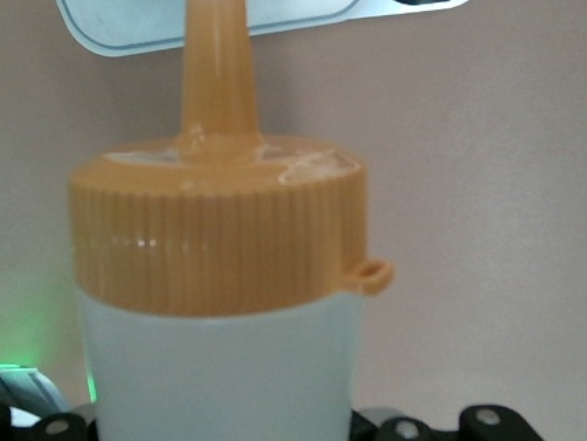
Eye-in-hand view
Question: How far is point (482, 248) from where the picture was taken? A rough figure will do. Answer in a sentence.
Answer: Seen from the camera, point (482, 248) lies at a depth of 36cm.

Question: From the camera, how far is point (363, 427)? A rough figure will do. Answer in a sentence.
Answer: From the viewpoint of this photo, point (363, 427) is 13cm away.

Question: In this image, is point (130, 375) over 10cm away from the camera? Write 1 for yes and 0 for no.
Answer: 0

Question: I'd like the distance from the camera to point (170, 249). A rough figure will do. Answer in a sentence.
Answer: The image puts point (170, 249) at a depth of 7cm.

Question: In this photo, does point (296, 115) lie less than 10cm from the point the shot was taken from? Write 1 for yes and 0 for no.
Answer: 0

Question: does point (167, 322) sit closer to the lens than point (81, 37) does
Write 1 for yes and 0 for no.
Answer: 1

